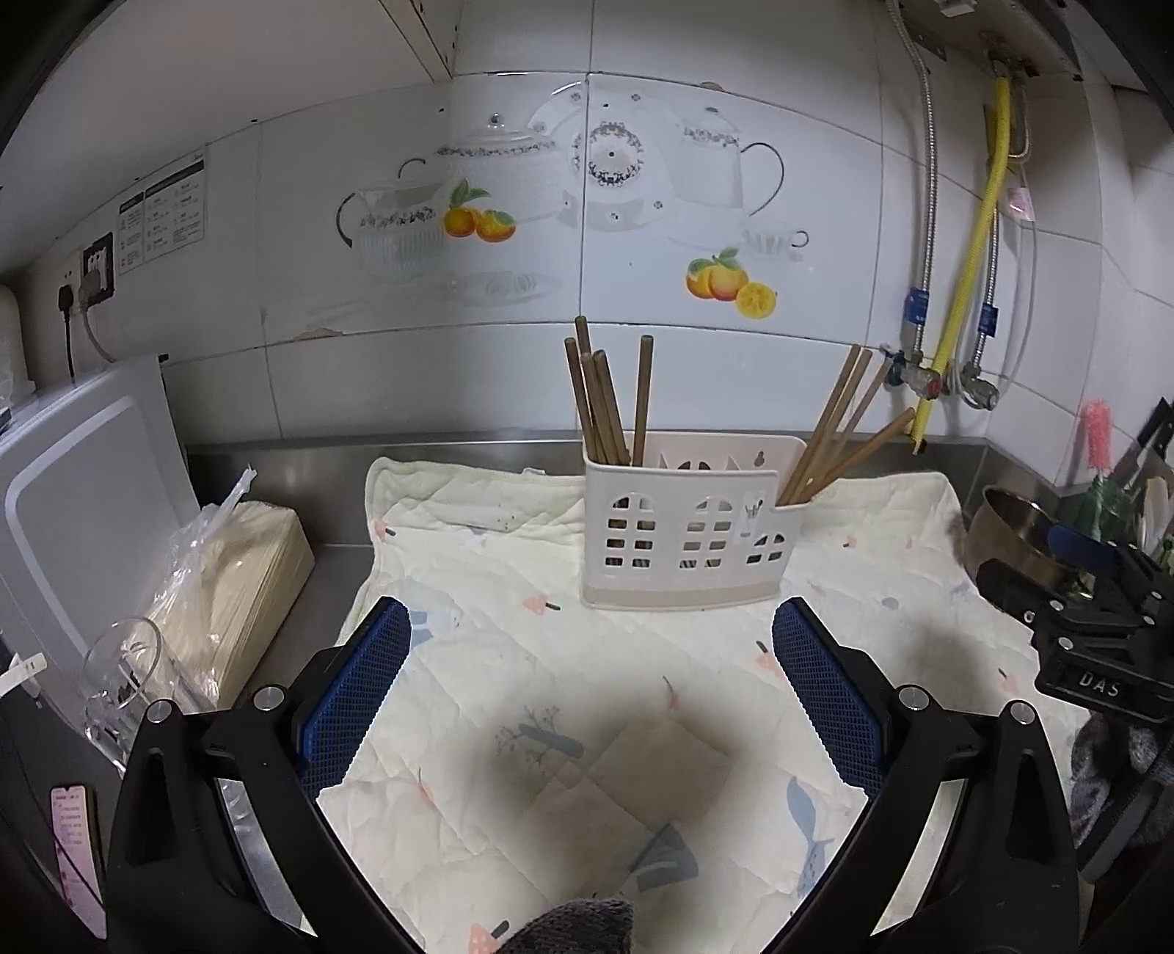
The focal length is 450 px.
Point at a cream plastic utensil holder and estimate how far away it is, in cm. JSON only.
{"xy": [687, 531], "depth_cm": 34.9}
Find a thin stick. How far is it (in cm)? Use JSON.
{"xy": [572, 349], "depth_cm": 26.0}
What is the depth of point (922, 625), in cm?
34.8
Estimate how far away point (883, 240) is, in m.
0.383
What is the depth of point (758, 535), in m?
0.359
